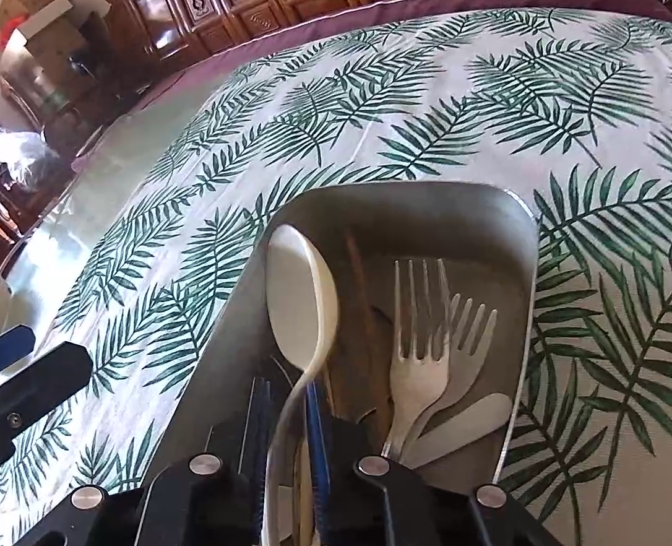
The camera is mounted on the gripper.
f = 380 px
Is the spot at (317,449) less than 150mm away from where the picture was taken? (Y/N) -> Y
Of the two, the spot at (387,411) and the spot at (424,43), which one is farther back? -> spot at (424,43)
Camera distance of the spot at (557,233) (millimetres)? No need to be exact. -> 179
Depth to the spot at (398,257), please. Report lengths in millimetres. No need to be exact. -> 196
